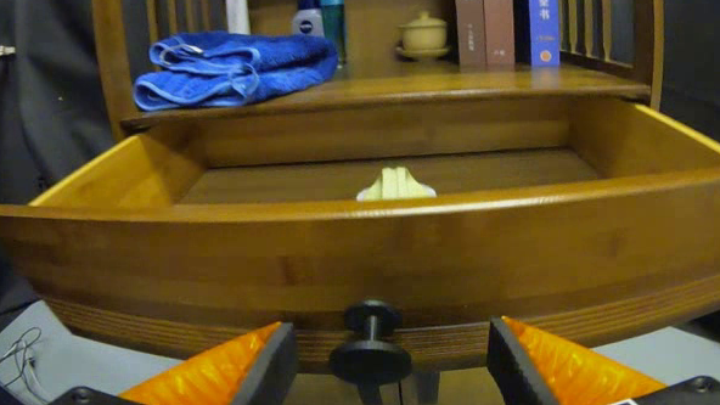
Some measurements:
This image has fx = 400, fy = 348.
**Does the folded blue towel at x=232, y=69 lie farther from the camera than point x=588, y=218?**
Yes

**Tell me the distance between the camera and the countertop at x=445, y=85. Measure in mm.**
Approximately 351 millimeters

**What's the additional depth of the small lidded cup at x=423, y=33 compared with the wooden drawer at x=394, y=253 (mm)?**
Approximately 355 millimeters

**How far does point x=516, y=77 lie from the point of view of this shot (mm)?**
Approximately 373 millimeters

**So how far is the small lidded cup at x=423, y=33 from the folded blue towel at x=232, y=69 (mm)?**
Approximately 303 millimeters

**closer to camera: point x=170, y=186 or point x=141, y=247?**
Point x=141, y=247

